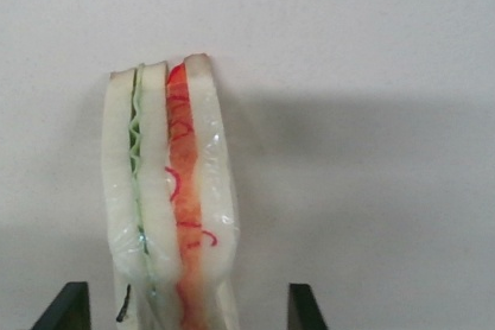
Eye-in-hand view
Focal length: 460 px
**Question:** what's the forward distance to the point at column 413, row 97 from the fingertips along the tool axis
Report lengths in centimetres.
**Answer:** 6.3 cm

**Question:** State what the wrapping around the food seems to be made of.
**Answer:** Clear plastic film

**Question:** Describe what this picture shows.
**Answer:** A wrapped white-bread sandwich with green and orange-red fillings is seen against a plain pale surface, with two dark gripper fingertips at the bottom edge.

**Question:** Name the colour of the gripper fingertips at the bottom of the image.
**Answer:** Black or dark grey

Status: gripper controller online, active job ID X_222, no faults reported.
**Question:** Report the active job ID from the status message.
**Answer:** The active job ID is X_222.

